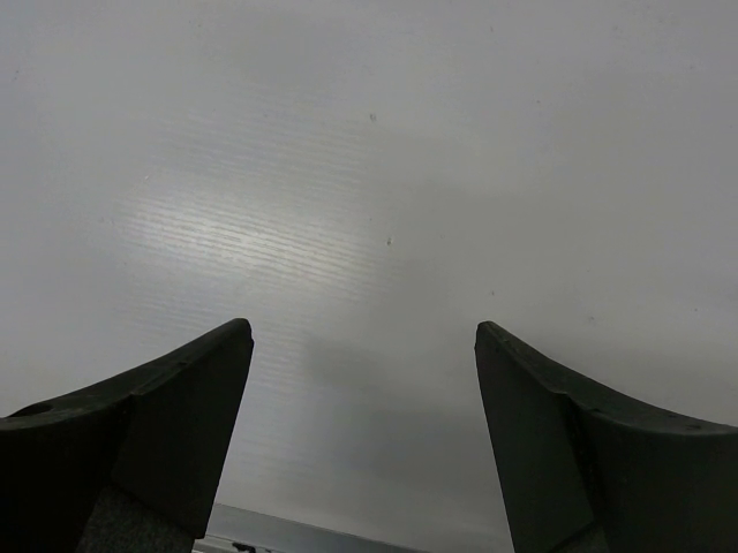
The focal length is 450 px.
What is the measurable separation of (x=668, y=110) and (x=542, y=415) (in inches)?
7.72

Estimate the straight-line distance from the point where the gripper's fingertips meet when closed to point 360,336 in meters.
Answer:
0.063

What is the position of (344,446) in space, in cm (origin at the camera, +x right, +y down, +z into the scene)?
(-1.6, 8.0, 20.8)

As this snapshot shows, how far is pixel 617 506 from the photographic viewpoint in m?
0.062

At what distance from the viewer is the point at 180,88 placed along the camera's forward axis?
0.740 feet

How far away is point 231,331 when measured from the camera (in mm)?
131

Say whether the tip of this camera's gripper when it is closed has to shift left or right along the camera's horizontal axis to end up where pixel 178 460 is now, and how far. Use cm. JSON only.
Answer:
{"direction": "left", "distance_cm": 3.8}

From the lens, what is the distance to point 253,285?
8.49 inches

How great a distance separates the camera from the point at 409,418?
0.681 ft

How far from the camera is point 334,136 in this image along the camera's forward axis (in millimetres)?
220

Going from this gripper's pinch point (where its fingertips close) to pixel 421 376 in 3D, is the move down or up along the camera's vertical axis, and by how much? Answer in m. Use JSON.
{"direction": "down", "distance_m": 0.028}

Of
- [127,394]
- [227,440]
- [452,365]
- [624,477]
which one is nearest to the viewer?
[624,477]

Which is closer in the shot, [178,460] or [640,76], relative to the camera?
[178,460]

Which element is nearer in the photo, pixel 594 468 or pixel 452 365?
pixel 594 468

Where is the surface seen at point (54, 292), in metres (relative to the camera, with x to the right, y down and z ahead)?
(-0.159, 0.009, 0.219)

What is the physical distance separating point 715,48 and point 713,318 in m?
0.130

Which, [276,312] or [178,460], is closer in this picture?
[178,460]

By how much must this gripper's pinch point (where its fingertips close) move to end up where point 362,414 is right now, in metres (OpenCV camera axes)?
(-0.002, 0.046, 0.060)

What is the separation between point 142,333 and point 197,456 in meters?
0.130

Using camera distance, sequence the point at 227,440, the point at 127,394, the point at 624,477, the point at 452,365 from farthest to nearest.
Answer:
the point at 452,365 → the point at 227,440 → the point at 127,394 → the point at 624,477

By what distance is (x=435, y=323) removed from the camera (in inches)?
8.29

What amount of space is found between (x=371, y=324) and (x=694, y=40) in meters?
0.208

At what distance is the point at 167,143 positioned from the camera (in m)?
0.223

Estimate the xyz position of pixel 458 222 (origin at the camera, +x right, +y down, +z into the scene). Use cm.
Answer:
(3.7, -2.4, 21.4)

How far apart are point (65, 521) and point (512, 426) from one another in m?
0.090

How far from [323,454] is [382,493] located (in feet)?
0.105

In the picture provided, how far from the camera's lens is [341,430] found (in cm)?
20.8
